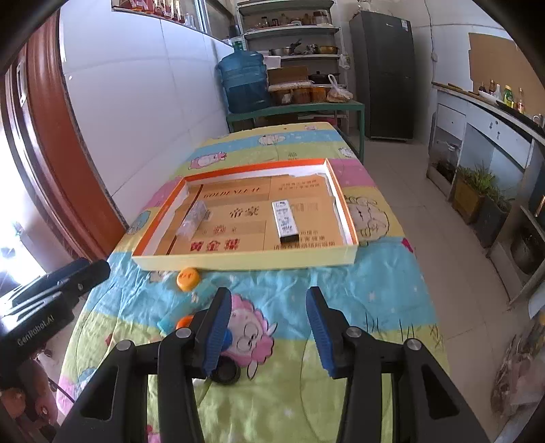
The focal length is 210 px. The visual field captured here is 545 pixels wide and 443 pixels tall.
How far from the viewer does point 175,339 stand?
68 millimetres

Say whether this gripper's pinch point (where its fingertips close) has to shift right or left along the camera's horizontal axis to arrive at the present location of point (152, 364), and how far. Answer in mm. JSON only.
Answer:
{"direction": "left", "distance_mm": 45}

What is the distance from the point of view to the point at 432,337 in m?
0.144

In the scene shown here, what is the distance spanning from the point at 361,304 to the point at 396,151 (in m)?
2.046

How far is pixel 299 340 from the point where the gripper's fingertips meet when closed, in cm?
8.2

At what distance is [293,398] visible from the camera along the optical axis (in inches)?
5.48

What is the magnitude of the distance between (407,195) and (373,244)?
119.6 centimetres

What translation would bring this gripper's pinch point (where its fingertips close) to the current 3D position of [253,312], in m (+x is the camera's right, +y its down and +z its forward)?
(-0.019, 0.041, 0.079)

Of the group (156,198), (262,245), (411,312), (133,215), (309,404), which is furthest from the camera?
(156,198)

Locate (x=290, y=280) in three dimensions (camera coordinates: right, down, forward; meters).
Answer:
(0.023, 0.047, 0.228)

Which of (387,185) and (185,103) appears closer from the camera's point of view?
(185,103)

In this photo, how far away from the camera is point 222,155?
56.6cm

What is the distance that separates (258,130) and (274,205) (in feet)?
1.804

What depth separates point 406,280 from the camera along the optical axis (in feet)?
0.657

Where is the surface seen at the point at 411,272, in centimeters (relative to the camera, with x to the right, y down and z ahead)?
(16.9, 4.1, 20.5)

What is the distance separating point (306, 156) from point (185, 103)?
52.7cm

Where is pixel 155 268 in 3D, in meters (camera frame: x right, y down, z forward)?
(-0.162, 0.042, 0.262)

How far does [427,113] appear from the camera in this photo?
1.424 meters

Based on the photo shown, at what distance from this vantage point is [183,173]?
516 mm

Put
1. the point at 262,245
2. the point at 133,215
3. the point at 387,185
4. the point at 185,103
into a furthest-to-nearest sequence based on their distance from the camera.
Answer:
the point at 387,185, the point at 185,103, the point at 133,215, the point at 262,245

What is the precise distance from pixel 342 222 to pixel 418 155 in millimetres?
2005

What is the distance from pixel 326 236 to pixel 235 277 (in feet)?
0.420

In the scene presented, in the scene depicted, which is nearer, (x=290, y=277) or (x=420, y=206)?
(x=290, y=277)

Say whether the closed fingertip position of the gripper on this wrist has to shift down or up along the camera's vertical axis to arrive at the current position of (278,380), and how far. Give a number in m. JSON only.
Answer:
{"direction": "down", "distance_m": 0.089}

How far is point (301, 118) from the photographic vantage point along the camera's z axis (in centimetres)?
167.8

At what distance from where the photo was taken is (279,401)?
0.456 feet

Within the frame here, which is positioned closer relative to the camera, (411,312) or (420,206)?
(411,312)
